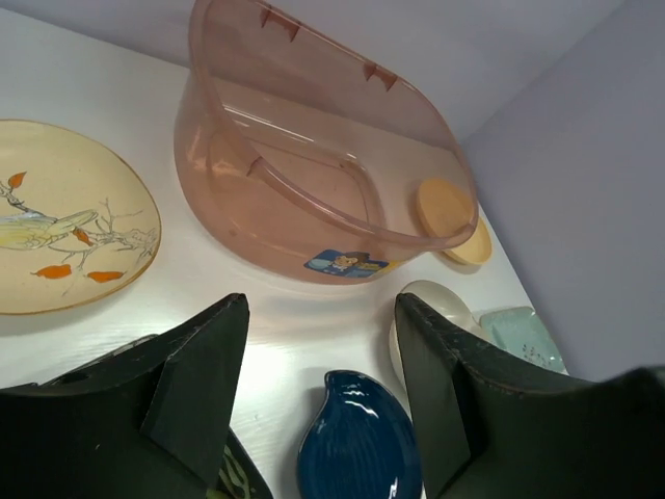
From where this photo was taken, how far away is the spot at (630, 160), in cm? Tell me briefly.
Answer: Close to 73.1 cm.
Camera-to-spot at (612, 364) range, in cm? Tell me briefly.
Answer: Around 75.1 cm.
What's the camera depth reading for the bin @ (312, 156), in cm? Tell me briefly. If something is missing from the image, reply n/a.
Answer: 66.1 cm from the camera.
